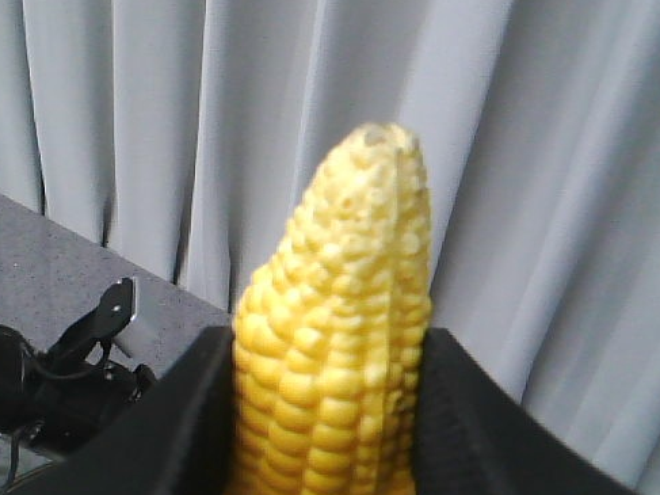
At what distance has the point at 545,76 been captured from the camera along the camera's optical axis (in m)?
0.55

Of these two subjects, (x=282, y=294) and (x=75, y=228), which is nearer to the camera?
(x=282, y=294)

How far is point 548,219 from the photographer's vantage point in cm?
59.9

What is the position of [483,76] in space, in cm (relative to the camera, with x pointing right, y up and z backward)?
(12.2, 13.7, -53.1)

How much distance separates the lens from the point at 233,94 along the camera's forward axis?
0.67m

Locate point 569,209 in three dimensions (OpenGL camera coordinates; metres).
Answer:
(0.202, 0.032, -0.566)

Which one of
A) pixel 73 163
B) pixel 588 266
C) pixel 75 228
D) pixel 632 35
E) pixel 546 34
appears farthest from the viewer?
pixel 75 228

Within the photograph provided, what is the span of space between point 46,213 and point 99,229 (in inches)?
4.50

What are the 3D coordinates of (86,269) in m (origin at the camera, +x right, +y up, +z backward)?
(-0.334, -0.029, -0.921)

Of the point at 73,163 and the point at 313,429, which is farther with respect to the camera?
the point at 73,163

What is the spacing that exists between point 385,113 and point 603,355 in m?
0.31

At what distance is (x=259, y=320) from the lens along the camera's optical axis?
0.11 m

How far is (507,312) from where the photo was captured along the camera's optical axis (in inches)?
26.43

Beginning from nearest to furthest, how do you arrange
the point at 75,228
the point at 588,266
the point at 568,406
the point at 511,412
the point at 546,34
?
1. the point at 511,412
2. the point at 546,34
3. the point at 588,266
4. the point at 568,406
5. the point at 75,228

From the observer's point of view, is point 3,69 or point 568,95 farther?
point 3,69

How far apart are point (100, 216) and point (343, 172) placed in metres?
0.89

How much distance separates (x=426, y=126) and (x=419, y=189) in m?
0.50

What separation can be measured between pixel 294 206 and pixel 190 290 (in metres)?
0.27

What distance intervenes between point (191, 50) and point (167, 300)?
0.35 metres

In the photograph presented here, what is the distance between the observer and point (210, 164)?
0.73 metres

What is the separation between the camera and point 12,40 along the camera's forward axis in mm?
802

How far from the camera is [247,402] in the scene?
108 millimetres

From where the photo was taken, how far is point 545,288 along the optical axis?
619mm
